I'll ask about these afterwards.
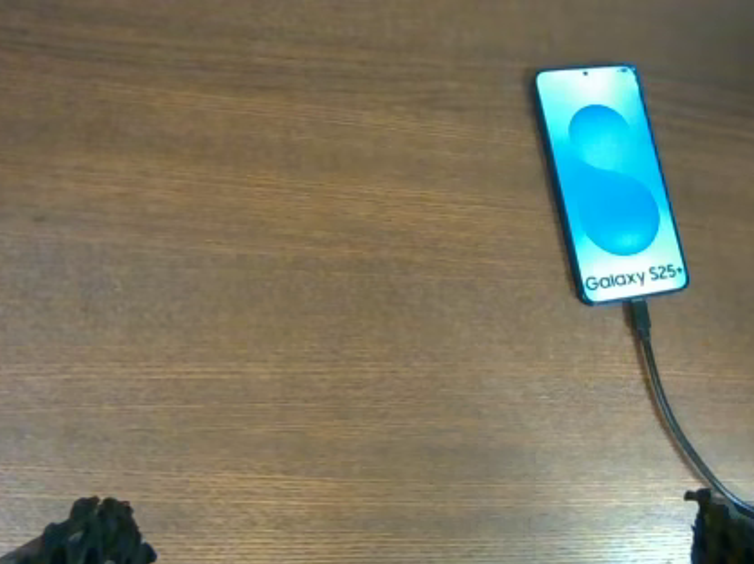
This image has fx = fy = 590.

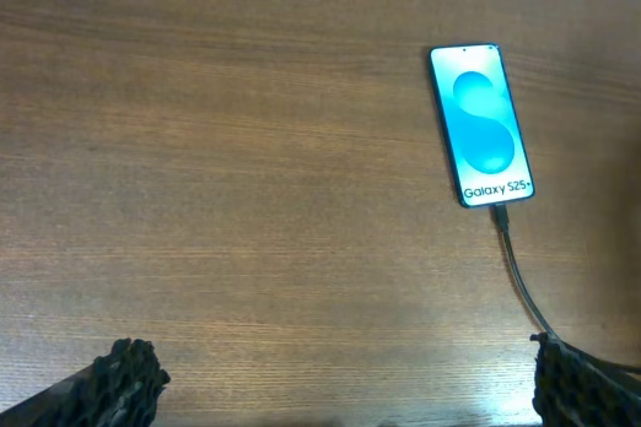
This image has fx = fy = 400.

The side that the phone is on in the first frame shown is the right.
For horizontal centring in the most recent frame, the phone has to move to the left.
